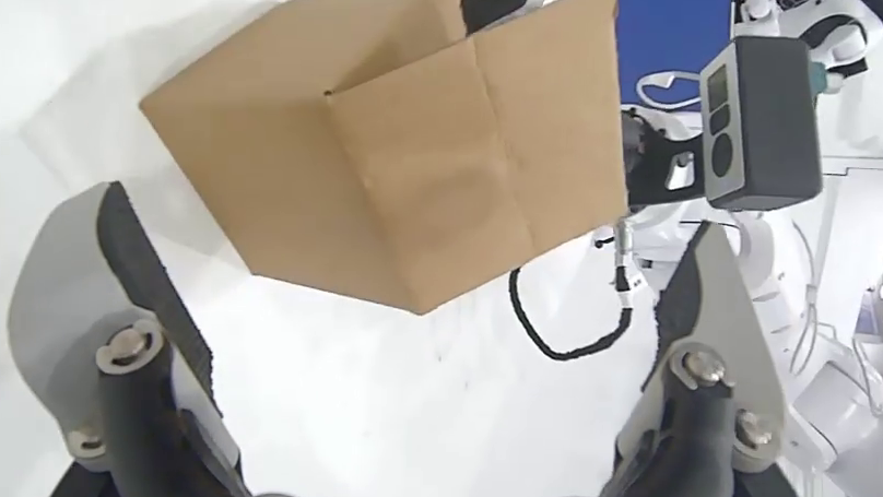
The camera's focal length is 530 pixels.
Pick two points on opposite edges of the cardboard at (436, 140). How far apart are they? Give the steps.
Physical size ≈ 14.5 cm
Edge pixels: (192, 185), (619, 108)
Size in pixels = √((619 − 192)² + (185 − 108)²) = 434 px
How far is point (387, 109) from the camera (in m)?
0.134
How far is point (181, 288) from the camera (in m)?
0.185
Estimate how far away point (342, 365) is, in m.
0.266
